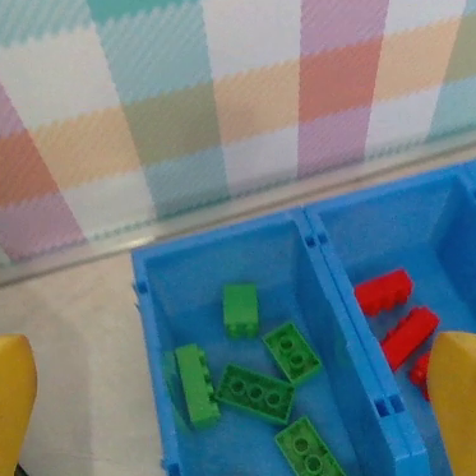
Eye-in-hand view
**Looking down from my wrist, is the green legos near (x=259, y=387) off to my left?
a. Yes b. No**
b

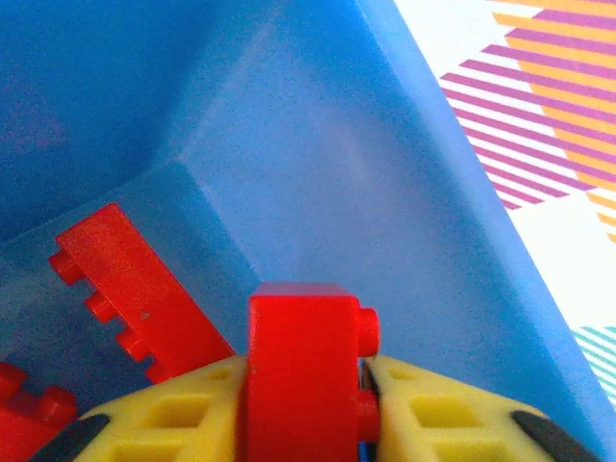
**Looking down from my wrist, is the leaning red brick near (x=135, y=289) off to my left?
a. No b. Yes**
b

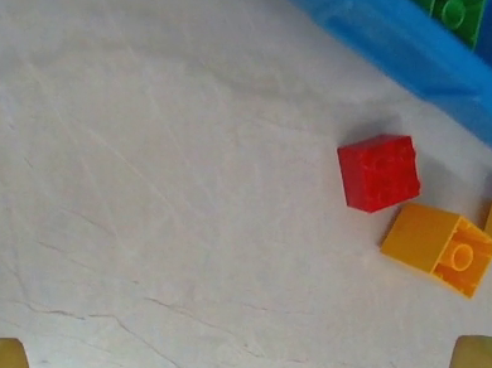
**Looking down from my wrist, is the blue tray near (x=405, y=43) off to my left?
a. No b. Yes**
a

